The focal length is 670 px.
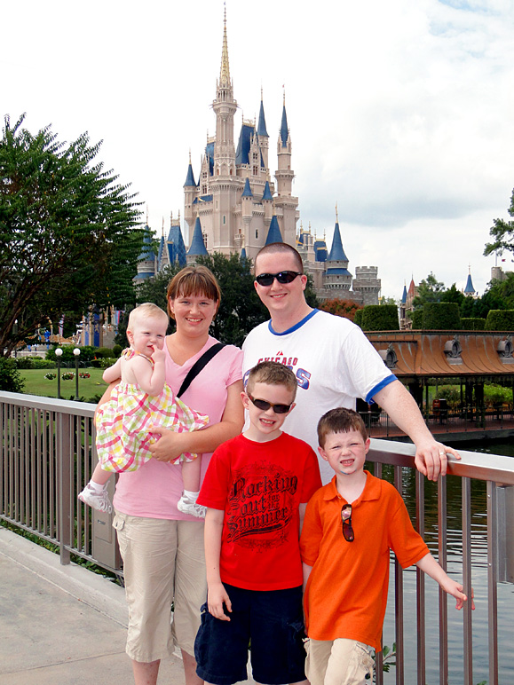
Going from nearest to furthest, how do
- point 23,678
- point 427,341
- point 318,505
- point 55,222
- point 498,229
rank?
point 318,505 → point 23,678 → point 55,222 → point 427,341 → point 498,229

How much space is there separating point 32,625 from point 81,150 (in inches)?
648

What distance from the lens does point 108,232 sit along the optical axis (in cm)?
1789

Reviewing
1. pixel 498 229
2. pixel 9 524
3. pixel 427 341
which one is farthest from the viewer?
pixel 498 229

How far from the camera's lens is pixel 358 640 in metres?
2.19

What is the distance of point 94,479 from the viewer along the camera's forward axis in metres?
3.06

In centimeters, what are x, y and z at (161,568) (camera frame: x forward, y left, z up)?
(272, 39, -92)

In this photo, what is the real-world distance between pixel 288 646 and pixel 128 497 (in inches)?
34.3

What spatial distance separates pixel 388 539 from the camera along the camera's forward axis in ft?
7.54

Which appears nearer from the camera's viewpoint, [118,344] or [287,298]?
[287,298]

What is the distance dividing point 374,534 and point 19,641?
2151 millimetres

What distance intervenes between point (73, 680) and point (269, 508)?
1408 millimetres

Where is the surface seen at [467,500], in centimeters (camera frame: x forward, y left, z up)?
(233, -73, -55)

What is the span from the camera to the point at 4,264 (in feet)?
54.3

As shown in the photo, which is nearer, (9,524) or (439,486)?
(439,486)

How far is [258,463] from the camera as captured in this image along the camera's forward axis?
2408mm

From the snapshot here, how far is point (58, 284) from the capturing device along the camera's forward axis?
1791cm

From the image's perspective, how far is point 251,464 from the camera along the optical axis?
7.91ft

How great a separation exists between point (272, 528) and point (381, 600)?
441 mm

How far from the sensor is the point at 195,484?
8.89 ft

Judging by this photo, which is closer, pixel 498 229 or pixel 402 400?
pixel 402 400

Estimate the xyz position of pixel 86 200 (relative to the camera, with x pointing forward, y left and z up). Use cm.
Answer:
(1744, 443, 371)

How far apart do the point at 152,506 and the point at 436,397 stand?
36.0 m
